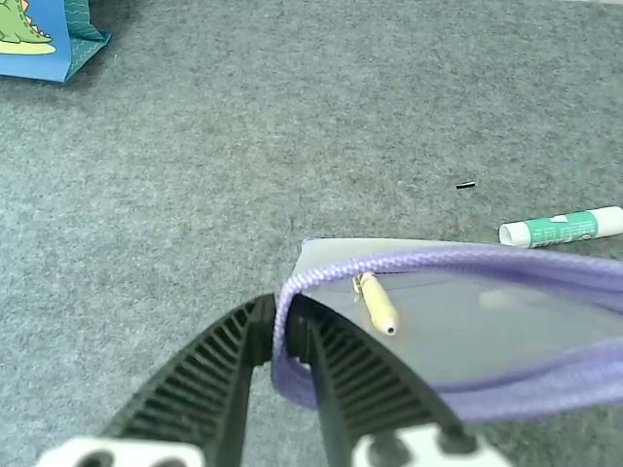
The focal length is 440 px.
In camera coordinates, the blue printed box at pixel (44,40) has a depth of 11.5 inches.
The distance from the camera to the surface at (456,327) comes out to 9.6 inches.
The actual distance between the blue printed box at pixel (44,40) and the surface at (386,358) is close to 12.2 inches.
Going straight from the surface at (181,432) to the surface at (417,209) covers 9.1 inches.
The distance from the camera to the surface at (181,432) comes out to 3.2 inches.
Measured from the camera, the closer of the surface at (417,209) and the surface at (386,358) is the surface at (386,358).
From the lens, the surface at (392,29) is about 12.2 inches away.
